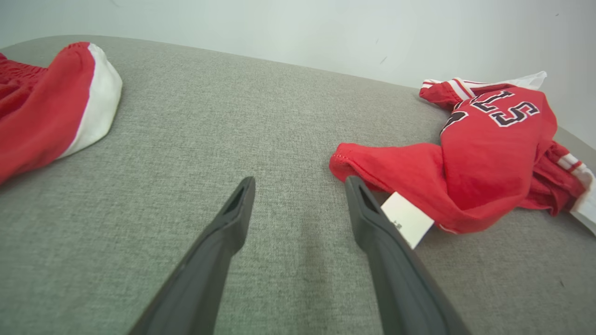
Q: Depth to the surface at <387, 185>, please. (in metres) Just the number.
A: 0.138
Q: depth from camera for the surface at <492, 62>
(in metres) Just the number.
A: 0.543
Q: Going by depth from the camera, is the surface at <427, 254> the nearer one relative to the surface at <542, 197>? Yes or no?
A: Yes
Q: Please tell me the depth of the surface at <386, 45> as seen from the camera. (in metres) Just the number.
A: 0.500
